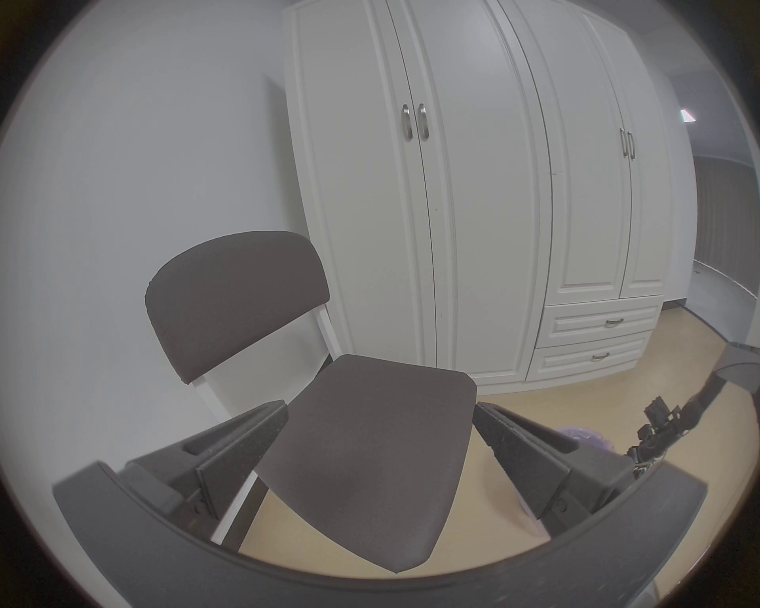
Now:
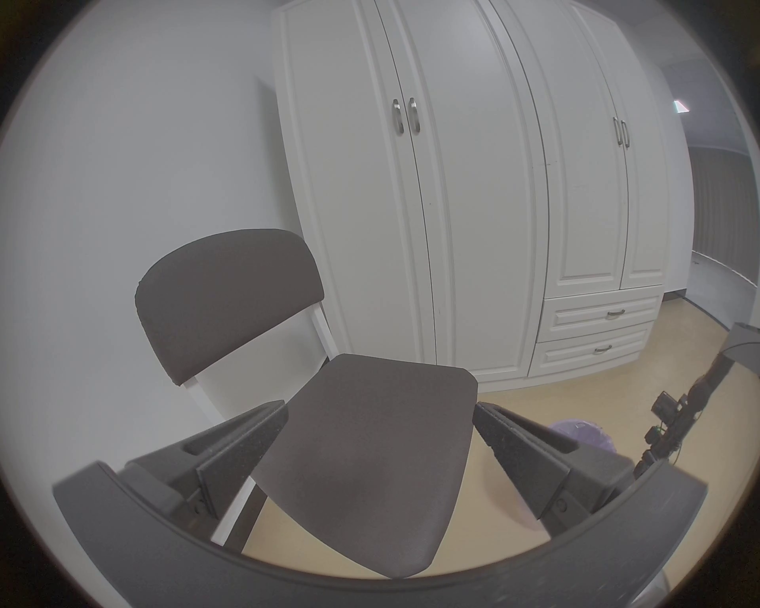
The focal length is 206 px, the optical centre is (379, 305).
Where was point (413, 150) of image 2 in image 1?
[421, 156]
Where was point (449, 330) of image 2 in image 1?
[451, 333]
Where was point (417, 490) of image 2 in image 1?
[416, 487]
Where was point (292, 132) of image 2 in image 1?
[301, 134]
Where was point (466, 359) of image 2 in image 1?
[465, 362]
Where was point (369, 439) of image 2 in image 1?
[372, 438]
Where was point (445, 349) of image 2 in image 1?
[445, 352]
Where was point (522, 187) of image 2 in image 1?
[526, 196]
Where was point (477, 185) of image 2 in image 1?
[482, 193]
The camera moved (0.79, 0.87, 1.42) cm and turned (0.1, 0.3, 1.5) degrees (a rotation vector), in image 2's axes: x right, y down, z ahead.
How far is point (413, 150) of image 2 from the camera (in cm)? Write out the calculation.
Match in image 1: (421, 156)
Lens distortion: too large to triangulate
Estimated depth: about 49.3 cm
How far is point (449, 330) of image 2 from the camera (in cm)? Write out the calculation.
Match in image 1: (451, 333)
Lens distortion: small
With the camera's turn undone = (451, 333) rotated by (-0.1, -0.3, -1.5) degrees = (451, 331)
Parallax in x = 451 - 449 = 2 px, too small to triangulate
Estimated depth: about 71.2 cm
